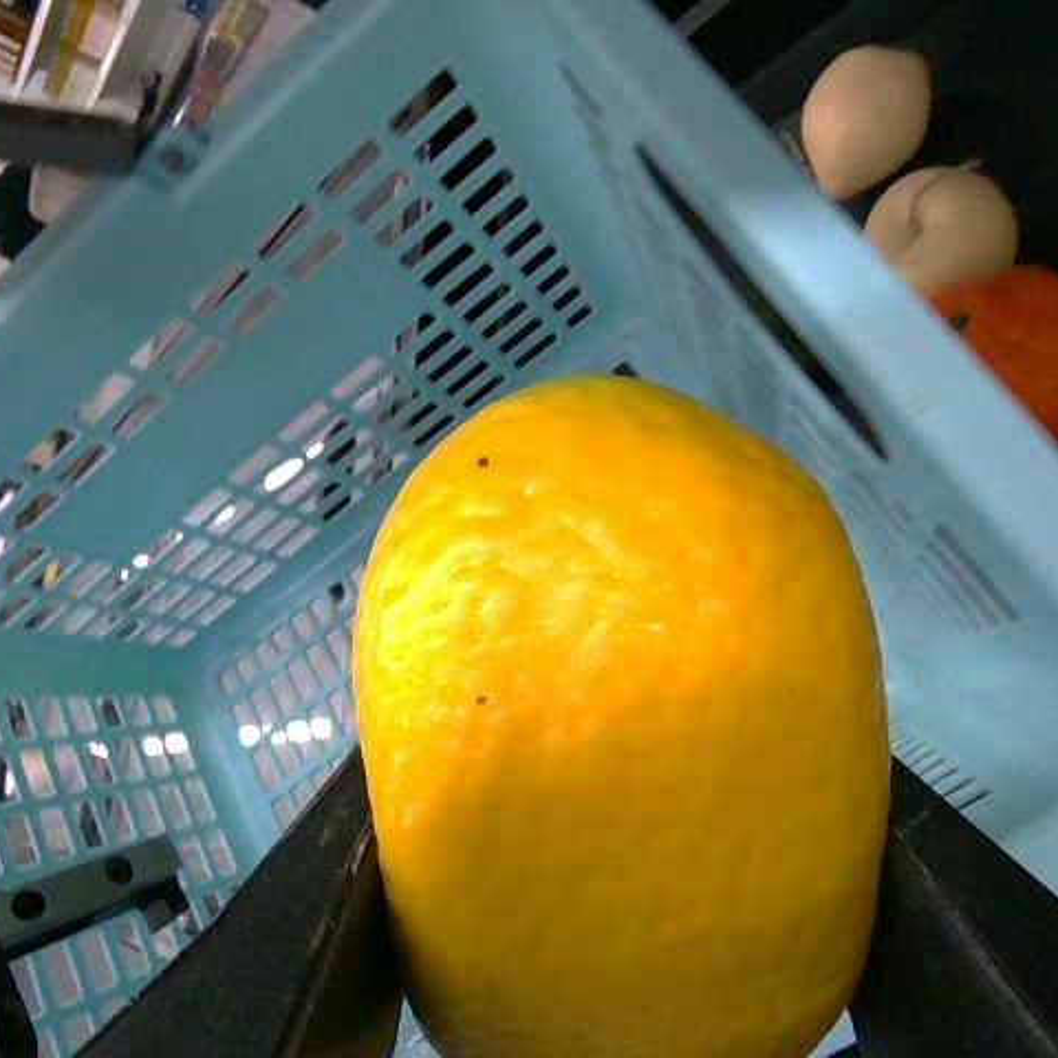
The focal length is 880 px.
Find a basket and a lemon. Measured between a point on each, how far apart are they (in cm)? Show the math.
Basket: pixel (318, 375), depth: about 33.7 cm
Lemon: pixel (624, 715), depth: about 6.6 cm
Offset in the image plane: about 11.8 cm
Depth offset = 33.7 - 6.6 = 27.1 cm
Distance = sqrt(offset in the image plane^2 + depth offset^2) = sqrt(11.8^2 + 27.1^2) = 29.6 cm
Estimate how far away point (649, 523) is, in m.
0.07
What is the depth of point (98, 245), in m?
0.26
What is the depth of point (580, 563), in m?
0.07
